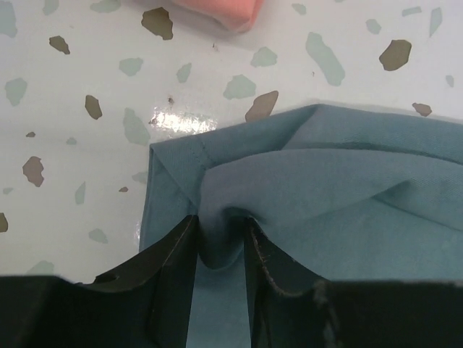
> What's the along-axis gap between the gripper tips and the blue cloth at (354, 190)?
0.010 m
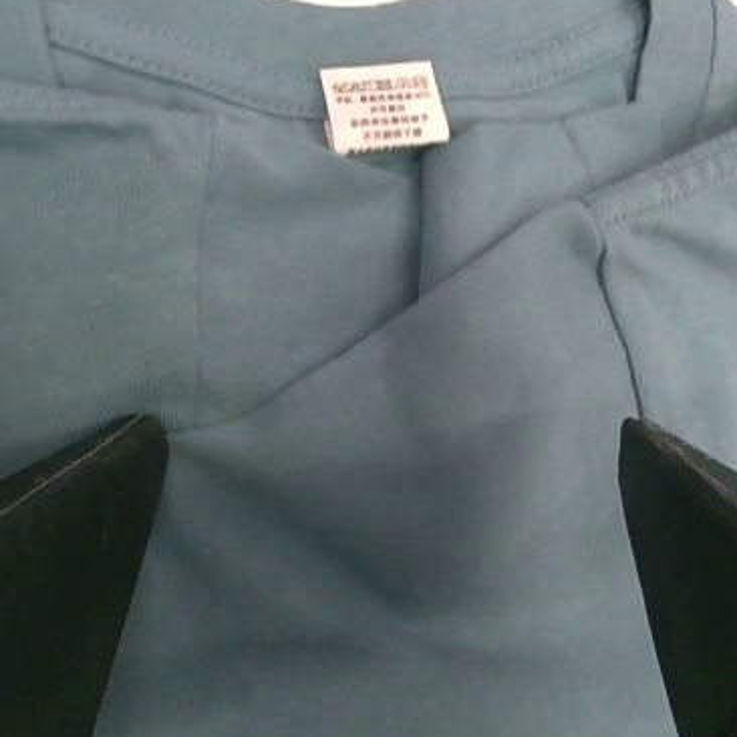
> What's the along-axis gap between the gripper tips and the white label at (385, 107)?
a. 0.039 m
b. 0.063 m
b. 0.063 m
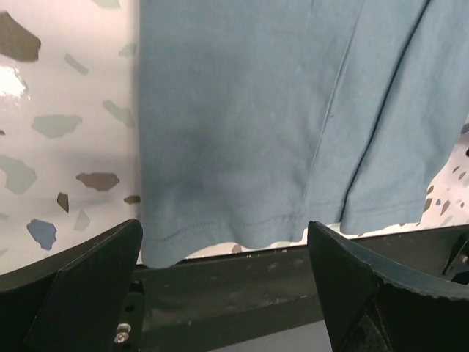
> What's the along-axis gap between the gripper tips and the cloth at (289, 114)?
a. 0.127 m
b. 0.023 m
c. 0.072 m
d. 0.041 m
c. 0.072 m
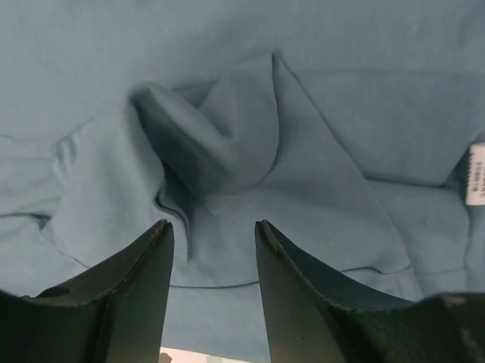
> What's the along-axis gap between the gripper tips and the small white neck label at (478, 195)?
0.007 m
